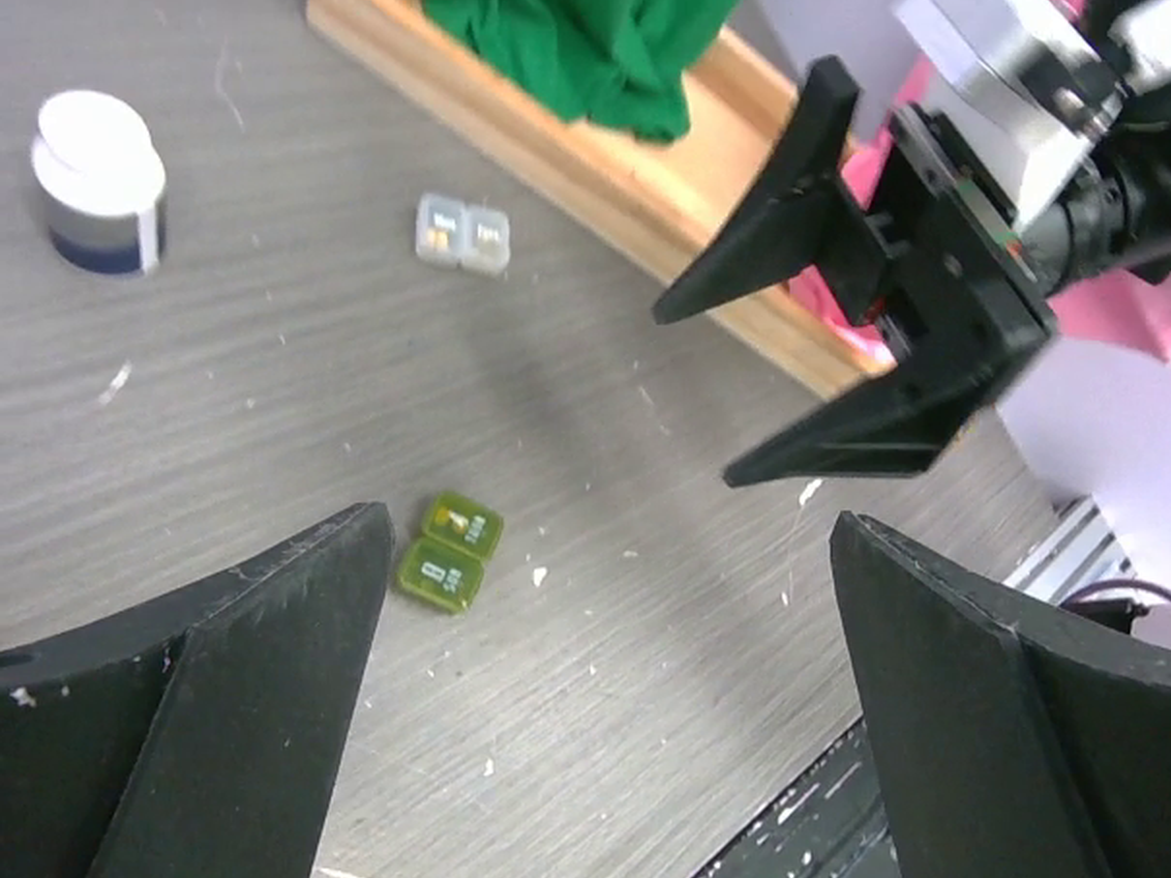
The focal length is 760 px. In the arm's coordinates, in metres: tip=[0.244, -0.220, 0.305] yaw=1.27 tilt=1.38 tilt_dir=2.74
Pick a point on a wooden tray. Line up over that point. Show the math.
Wooden tray: at (655, 202)
Spot straight below the gripper: (343, 699)
Error right in the picture ≈ 0.141 m
Error up in the picture ≈ 0.333 m
Picture right, in the arm's axes = (cos(yaw), sin(yaw)) = (cos(1.27), sin(1.27)) = (0.296, 0.955)
Picture up, in the arm's axes = (-sin(yaw), cos(yaw)) = (-0.955, 0.296)
Move = error right · picture right + error up · picture up = 0.141 · (0.296, 0.955) + 0.333 · (-0.955, 0.296) = (-0.276, 0.233) m
Goal = tip + move = (0.244, -0.220) + (-0.276, 0.233) = (-0.032, 0.013) m
Length of the move = √((-0.276)² + 0.233²) = 0.361 m
Lined up to begin with (within 0.02 m)? 0.361 ≥ 0.02, so no
